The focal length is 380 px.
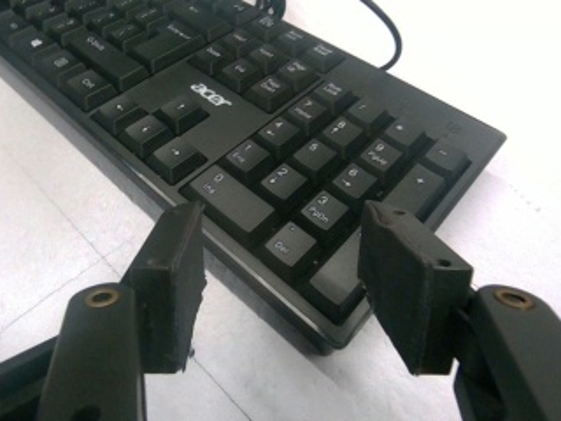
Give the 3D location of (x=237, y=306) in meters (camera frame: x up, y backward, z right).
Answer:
(-0.034, -0.134, -0.015)

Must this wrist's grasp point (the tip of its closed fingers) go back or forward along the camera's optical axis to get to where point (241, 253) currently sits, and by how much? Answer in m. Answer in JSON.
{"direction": "forward", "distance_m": 0.019}

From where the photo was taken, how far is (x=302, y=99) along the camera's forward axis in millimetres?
176

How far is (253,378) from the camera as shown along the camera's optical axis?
12.1 cm

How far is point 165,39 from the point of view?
19.3 cm

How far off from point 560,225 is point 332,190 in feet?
0.344

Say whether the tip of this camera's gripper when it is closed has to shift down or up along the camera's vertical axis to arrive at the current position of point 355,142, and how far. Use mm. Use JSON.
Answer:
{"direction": "up", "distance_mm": 35}

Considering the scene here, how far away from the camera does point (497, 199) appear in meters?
0.180

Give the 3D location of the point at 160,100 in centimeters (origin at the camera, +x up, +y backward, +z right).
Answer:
(5.1, -17.1, -5.5)

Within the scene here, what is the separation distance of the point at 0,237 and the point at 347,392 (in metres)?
0.139

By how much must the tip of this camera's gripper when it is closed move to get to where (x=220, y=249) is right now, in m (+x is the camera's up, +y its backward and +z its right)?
(-0.008, -0.021, -0.021)

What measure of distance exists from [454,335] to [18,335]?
12.9 centimetres

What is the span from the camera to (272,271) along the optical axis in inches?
5.11

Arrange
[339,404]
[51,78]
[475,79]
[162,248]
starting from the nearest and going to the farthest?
[162,248] < [339,404] < [51,78] < [475,79]

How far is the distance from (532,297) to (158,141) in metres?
0.135

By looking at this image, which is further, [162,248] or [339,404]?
[339,404]

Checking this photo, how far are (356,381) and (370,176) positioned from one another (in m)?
0.074

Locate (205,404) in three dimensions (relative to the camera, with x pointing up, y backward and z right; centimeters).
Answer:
(-5.9, -11.5, -2.3)

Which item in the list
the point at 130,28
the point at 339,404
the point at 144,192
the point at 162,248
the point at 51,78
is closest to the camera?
the point at 162,248

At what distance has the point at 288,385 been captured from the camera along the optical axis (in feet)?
0.398

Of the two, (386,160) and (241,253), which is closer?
(241,253)

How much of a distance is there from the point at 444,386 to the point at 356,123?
0.107 m

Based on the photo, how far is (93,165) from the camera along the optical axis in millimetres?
165

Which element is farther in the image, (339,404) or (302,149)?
(302,149)

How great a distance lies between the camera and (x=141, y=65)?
7.06 inches

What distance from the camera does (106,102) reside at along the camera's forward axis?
0.555 feet

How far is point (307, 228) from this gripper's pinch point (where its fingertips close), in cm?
2.7
